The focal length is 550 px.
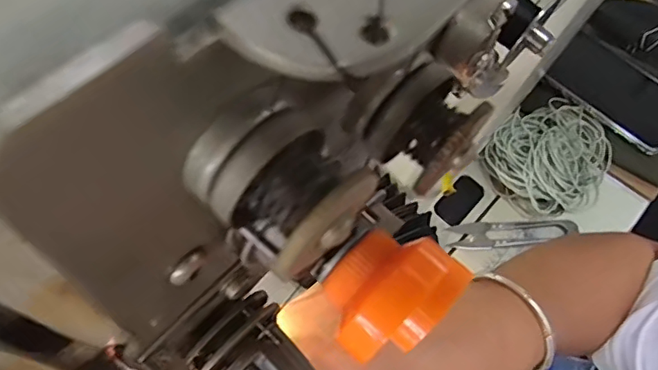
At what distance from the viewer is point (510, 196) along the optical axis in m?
0.50

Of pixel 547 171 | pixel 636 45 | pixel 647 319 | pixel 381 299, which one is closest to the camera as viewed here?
pixel 381 299

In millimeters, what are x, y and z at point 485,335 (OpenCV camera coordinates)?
(74, 70, 251)

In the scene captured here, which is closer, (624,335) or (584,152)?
(624,335)

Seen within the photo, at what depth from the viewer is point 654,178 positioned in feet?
1.66

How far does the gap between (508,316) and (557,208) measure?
0.846 feet

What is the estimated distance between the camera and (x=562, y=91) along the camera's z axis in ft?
1.78

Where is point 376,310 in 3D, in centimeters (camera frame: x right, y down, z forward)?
(0.8, 1.9, 8.4)

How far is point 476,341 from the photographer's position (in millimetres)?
246

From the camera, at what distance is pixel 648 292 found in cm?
33.5

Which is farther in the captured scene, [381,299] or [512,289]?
[512,289]

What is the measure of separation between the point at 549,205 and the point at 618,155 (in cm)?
9.5

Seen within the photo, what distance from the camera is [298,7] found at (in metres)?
0.07

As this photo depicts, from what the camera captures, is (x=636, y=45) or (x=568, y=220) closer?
(x=568, y=220)

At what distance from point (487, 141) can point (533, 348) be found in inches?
10.71

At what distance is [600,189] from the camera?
1.689ft

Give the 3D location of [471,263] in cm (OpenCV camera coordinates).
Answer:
(13.0, 7.0, 48.4)

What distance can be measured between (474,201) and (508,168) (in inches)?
1.85

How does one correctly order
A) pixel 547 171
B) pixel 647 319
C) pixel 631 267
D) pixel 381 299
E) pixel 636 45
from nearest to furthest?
pixel 381 299 → pixel 647 319 → pixel 631 267 → pixel 547 171 → pixel 636 45

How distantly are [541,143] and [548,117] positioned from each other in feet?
0.16

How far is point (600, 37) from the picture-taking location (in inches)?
23.28

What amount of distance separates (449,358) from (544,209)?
1.009 feet

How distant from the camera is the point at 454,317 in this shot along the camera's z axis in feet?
0.83
